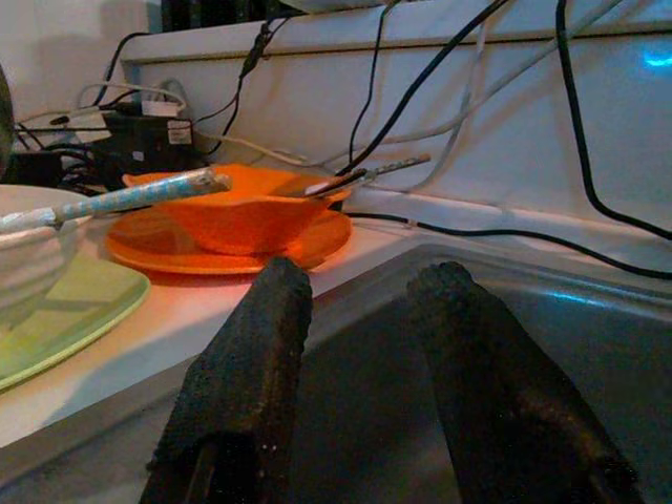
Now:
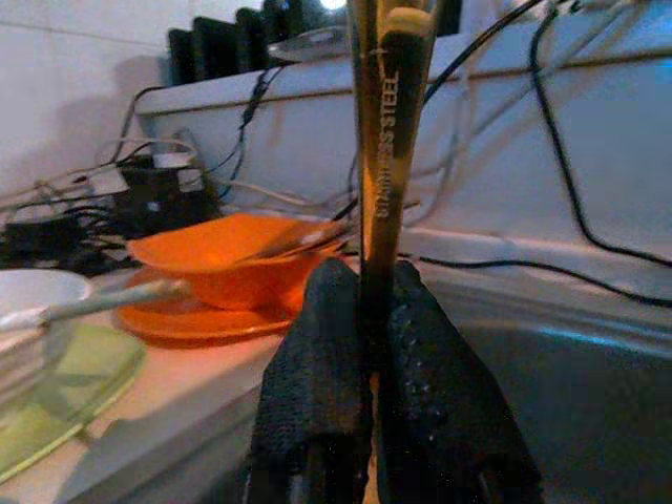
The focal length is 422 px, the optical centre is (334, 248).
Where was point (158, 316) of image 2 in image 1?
[151, 256]
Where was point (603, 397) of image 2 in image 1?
[594, 358]
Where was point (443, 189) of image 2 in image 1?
[446, 155]
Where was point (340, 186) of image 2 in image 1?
[341, 146]
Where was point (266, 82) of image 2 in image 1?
[270, 31]
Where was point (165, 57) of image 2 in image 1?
[155, 3]
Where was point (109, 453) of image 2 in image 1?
[113, 374]
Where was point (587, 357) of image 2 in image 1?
[582, 320]
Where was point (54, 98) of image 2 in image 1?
[31, 30]
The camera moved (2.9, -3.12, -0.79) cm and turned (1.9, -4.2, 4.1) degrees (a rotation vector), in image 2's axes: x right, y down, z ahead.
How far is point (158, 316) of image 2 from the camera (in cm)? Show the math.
Match in image 1: (151, 256)
Lens distortion: small
With the camera's turn undone = (151, 256) rotated by (-1.9, 4.2, -4.1) degrees = (188, 281)
Disparity in y = 281 - 316 = -35 px
Pixels from centre = 281 - 248 = 33 px
Depth = (focal length * move down - pixels from centre * move ahead) / disparity = (422 * (-3.12) - 33 * (-0.79)) / (-35) = (-1316.64 - (-26.07)) / (-35) = -1290.57 / (-35) = 36.9 cm
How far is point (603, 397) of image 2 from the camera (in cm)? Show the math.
Match in image 1: (594, 358)
Lens distortion: small
With the camera's turn undone = (594, 358) rotated by (-1.9, 4.2, -4.1) degrees = (650, 358)
Disparity in x = 650 - 603 = 47 px
Pixels from centre = 650 - 334 = 316 px
Depth = (focal length * move right - pixels from centre * move ahead) / disparity = (422 * 2.9 - 316 * (-0.79)) / 47 = (1223.8 - (-249.64)) / 47 = 1473.44 / 47 = 31.3 cm
